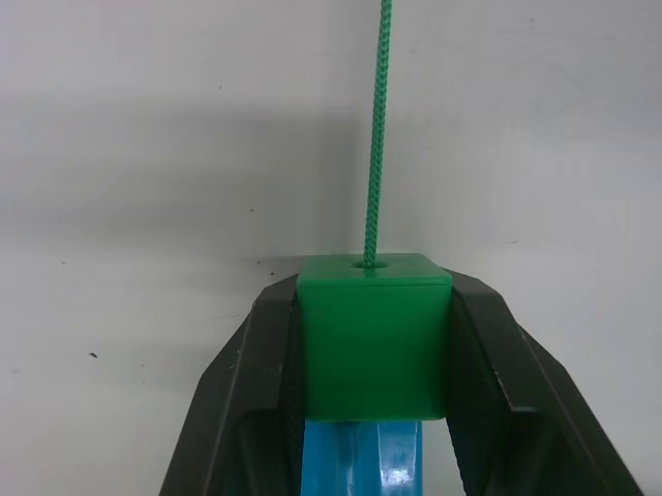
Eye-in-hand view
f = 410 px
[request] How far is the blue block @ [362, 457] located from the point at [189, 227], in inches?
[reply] distance from the blue block @ [362, 457] to the point at [189, 227] is roughly 2.7 in
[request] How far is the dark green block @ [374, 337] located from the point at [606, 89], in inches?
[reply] distance from the dark green block @ [374, 337] to the point at [606, 89] is roughly 3.2 in
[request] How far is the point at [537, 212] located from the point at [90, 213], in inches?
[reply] distance from the point at [537, 212] to the point at [90, 213] is roughly 4.5 in
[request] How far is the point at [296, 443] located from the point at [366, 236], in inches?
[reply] distance from the point at [296, 443] to the point at [366, 236] is roughly 1.8 in
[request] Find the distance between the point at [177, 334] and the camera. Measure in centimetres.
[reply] The point at [177, 334] lies at roughly 11.1 cm from the camera.
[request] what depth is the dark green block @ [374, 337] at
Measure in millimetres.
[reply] In this image, the depth of the dark green block @ [374, 337] is roughly 76 mm.
